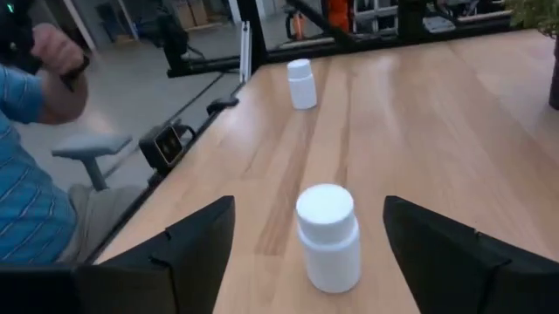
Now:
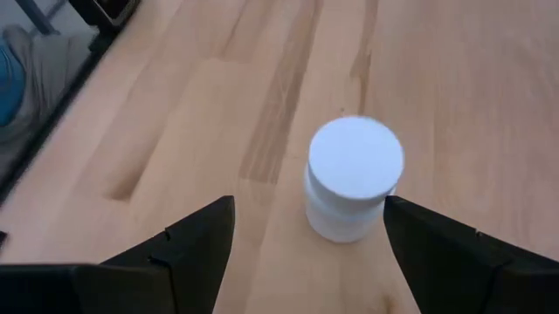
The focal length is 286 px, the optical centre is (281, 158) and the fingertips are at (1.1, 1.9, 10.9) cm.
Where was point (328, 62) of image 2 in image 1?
[318, 174]
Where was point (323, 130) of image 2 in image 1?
[305, 193]
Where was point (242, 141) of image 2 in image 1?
[256, 229]
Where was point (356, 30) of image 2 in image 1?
[336, 153]
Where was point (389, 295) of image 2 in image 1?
out of view
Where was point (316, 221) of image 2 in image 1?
[314, 272]
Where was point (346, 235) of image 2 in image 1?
[341, 279]
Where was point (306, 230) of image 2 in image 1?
[309, 289]
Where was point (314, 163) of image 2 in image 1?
[301, 209]
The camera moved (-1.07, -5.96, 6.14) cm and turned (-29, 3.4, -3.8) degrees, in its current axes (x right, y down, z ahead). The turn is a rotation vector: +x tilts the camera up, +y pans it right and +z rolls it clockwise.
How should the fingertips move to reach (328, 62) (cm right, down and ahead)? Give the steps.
Match in image 1: (318, 174)
Lens distortion: small
Without the rotation = (318, 174) rotated by (29, -3.4, 3.8) degrees = (307, 22)
Shift in y = 22 - 62 = -40 px
Pixels from centre = 22 - 158 = -136 px
Depth = (focal length * move down - pixels from centre * move ahead) / shift = (286 * (-5.96) - (-136) * 6.14) / (-40) = (-1704.56 - (-835.04)) / (-40) = -869.52 / (-40) = 21.7 cm
Right of the camera = (x - centre x) * depth / focal length = (328 - 281) * 21.7 / 286 = 3.6 cm
Down from the camera = (y - centre y) * depth / focal length = (62 - 158) * 21.7 / 286 = -7.3 cm
From the fingertips = (right, down, depth) - fingertips = (3.6, -7.3, 21.7) - (1.1, 1.9, 10.9) = (2.5, -9.2, 10.8) cm
Between the fingers? no
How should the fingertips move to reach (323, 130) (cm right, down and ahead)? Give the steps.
Match in image 1: (305, 193)
Lens distortion: small
Without the rotation = (305, 193) rotated by (29, -3.4, 3.8) degrees = (291, 44)
Shift in y = 44 - 130 = -86 px
Pixels from centre = 44 - 158 = -114 px
Depth = (focal length * move down - pixels from centre * move ahead) / shift = (286 * (-5.96) - (-114) * 6.14) / (-86) = (-1704.56 - (-699.96)) / (-86) = -1004.6 / (-86) = 11.7 cm
Right of the camera = (x - centre x) * depth / focal length = (323 - 281) * 11.7 / 286 = 1.7 cm
Down from the camera = (y - centre y) * depth / focal length = (130 - 158) * 11.7 / 286 = -1.1 cm
From the fingertips = (right, down, depth) - fingertips = (1.7, -1.1, 11.7) - (1.1, 1.9, 10.9) = (0.6, -3.0, 0.8) cm
Between the fingers? no
